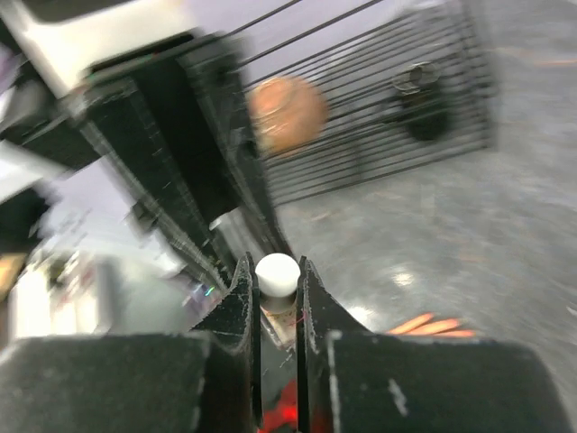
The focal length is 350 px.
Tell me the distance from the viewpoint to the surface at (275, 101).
roughly 50.8 centimeters
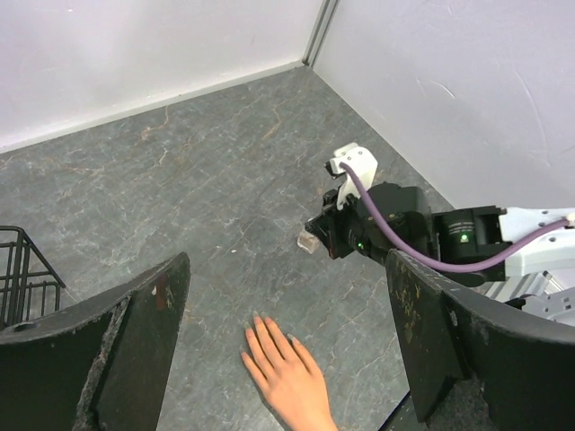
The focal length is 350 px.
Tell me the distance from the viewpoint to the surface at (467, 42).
roughly 70.2 centimeters
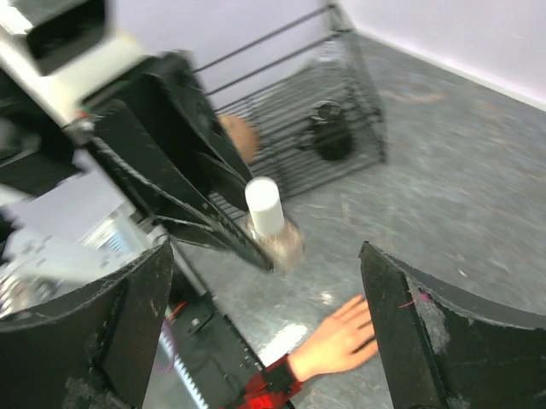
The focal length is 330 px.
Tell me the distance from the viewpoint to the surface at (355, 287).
roughly 59.6 centimeters
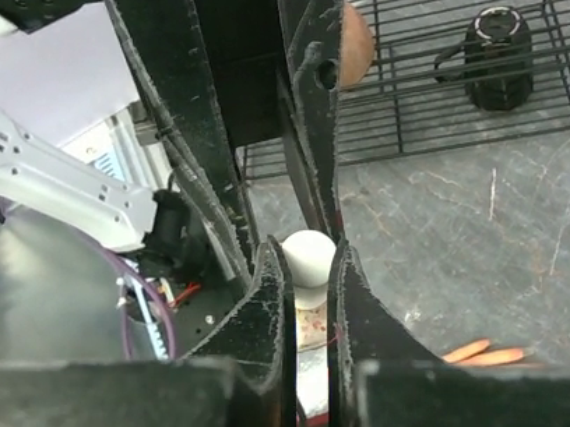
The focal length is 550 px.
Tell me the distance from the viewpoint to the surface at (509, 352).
roughly 55.2 centimeters
